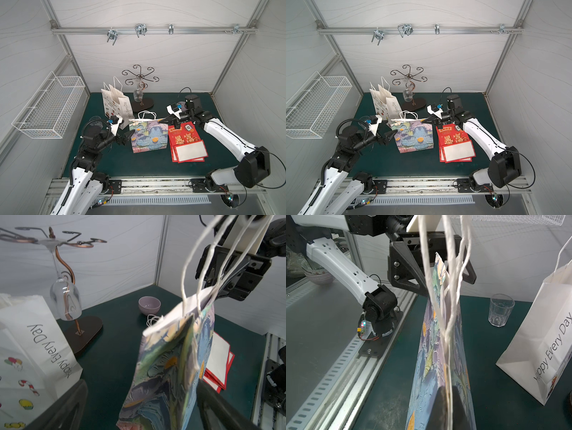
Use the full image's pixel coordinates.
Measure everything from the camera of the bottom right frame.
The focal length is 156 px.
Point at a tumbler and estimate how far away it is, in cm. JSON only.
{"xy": [500, 311], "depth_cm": 55.1}
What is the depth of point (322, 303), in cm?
62.6
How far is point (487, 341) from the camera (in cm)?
53.8
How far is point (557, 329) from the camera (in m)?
0.323
